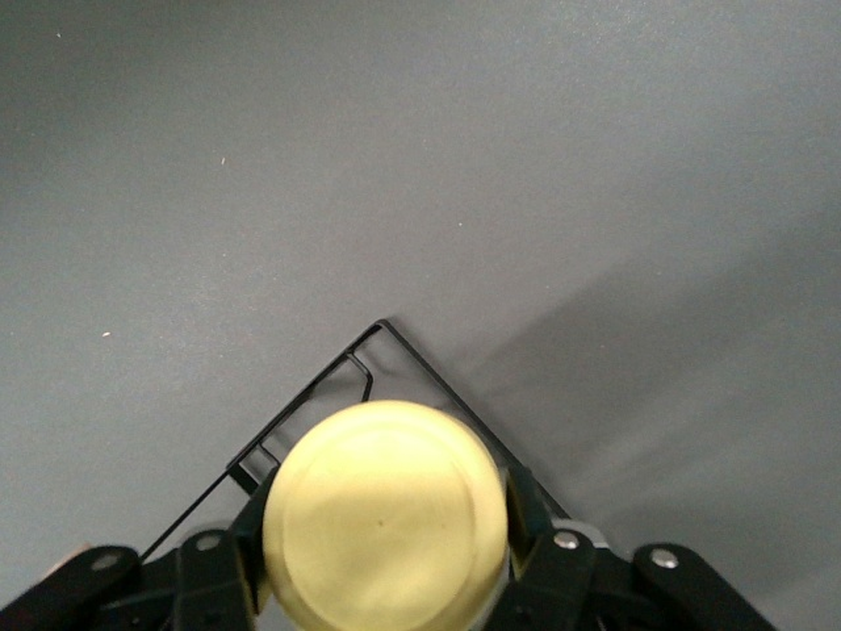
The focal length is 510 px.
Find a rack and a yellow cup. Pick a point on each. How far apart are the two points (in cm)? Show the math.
Rack: at (383, 330), depth: about 28.5 cm
Yellow cup: at (384, 519), depth: about 12.6 cm
Difference across the image: about 4.5 cm
Depth difference = 28.5 - 12.6 = 15.9 cm
Total distance = sqrt(difference across the image^2 + depth difference^2) = sqrt(4.5^2 + 15.9^2) = 16.5 cm
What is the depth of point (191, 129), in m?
0.279
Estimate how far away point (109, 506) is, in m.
0.315
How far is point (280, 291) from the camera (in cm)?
28.7
